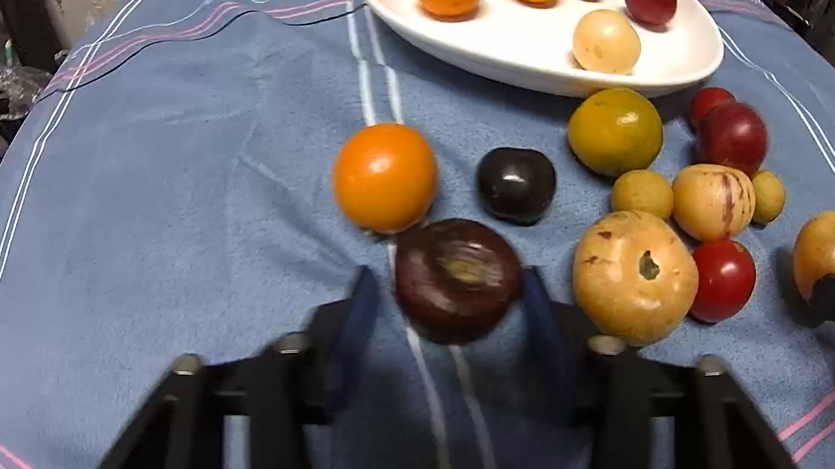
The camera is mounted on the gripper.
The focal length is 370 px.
How far is the white plate from me, looking through this camera? Tell me briefly. Answer: Looks like 205 mm.
How far is the orange at (386, 171) from me, looking through this camera? Tell me briefly. Answer: Looks like 116 mm.
How wide should I open the fingers to get around the orange at (386, 171)? Tell me briefly. Answer: Roughly 35 mm.
